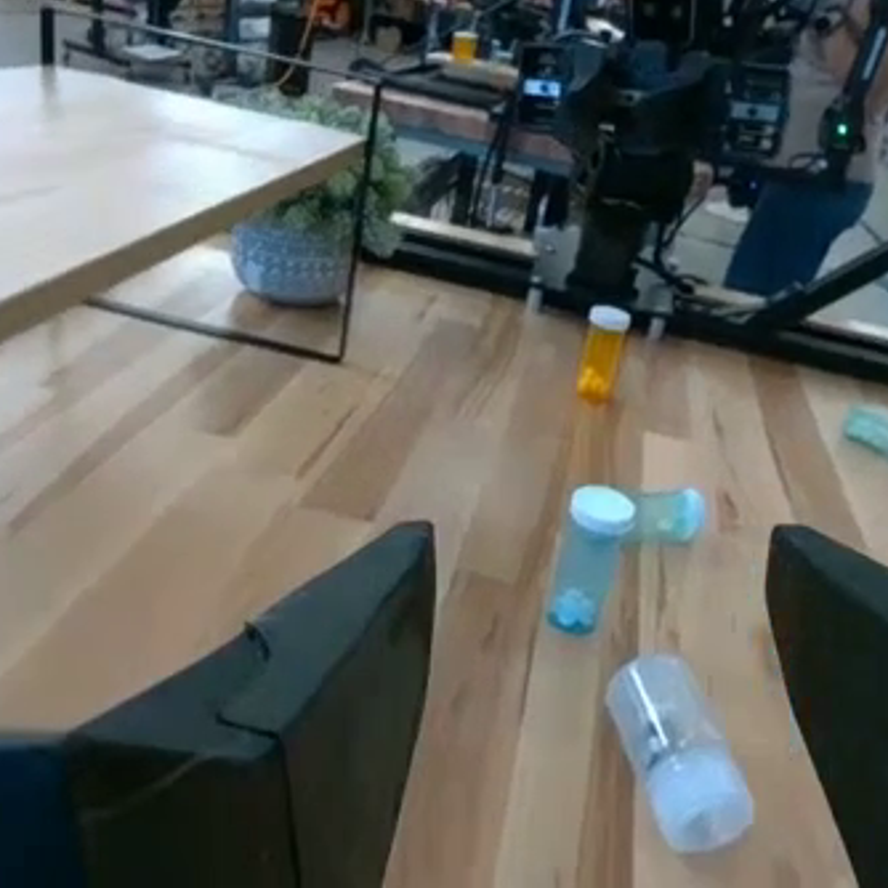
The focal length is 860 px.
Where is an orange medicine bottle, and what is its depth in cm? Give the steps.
Pixel: (607, 320)
Endpoints: (594, 399), (611, 308)
Size in pixels = sqrt((611 - 594)**2 + (399 - 308)**2) = 93 px
Physical size ~ 6.5 cm
Distance from the camera = focal length * physical size / size in pixels = 860 * 6.5 / 93 = 60.1 cm
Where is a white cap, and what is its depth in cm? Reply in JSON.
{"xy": [602, 511], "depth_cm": 35.2}
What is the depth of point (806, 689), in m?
0.095
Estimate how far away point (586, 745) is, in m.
0.320
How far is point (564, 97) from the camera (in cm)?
55.1
